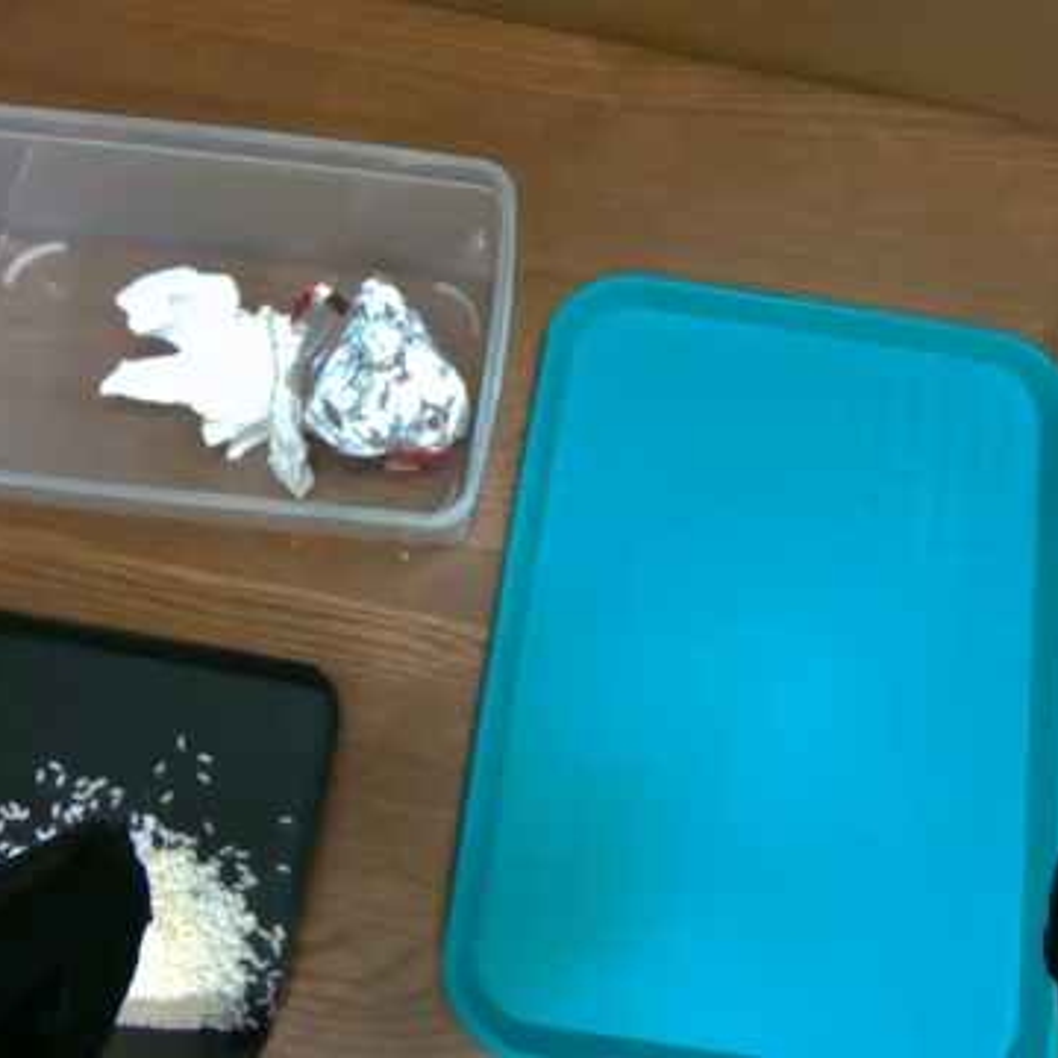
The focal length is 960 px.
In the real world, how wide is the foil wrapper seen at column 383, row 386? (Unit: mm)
79 millimetres

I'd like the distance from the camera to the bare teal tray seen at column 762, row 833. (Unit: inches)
19.3 inches

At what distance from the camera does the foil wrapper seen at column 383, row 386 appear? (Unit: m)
0.490 metres

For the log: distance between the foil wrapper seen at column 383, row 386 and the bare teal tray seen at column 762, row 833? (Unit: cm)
30.0 centimetres

